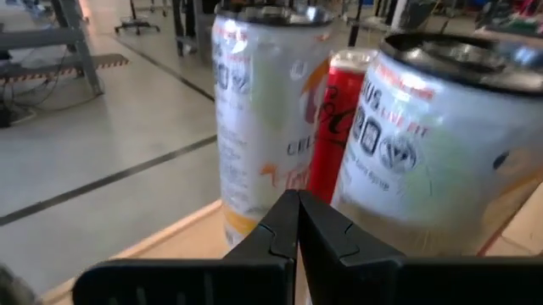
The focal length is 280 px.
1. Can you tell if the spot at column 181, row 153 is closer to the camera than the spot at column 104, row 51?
yes
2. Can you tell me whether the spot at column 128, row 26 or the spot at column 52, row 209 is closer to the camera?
The nearer one is the spot at column 52, row 209.
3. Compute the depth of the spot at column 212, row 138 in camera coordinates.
6.6 feet or so.
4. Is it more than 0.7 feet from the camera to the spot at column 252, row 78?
no
